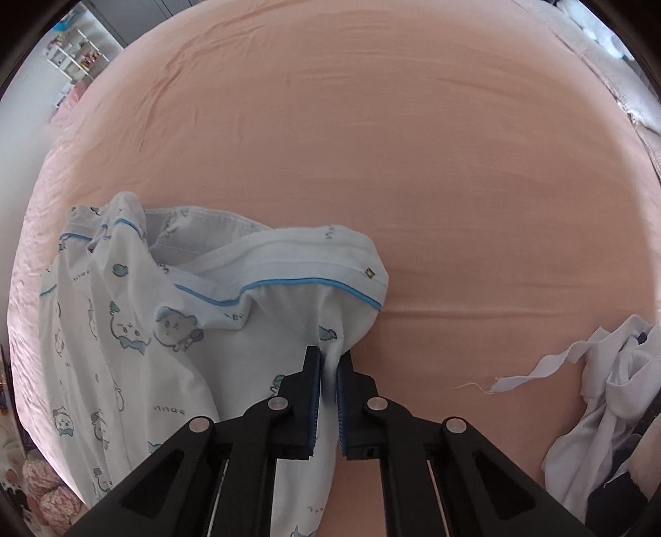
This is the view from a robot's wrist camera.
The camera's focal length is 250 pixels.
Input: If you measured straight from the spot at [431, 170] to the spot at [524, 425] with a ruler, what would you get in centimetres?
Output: 16.3
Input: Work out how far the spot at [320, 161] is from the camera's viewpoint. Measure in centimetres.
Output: 14.5
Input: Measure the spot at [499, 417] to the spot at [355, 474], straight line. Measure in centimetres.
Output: 8.5
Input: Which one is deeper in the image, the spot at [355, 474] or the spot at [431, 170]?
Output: spot at [431, 170]
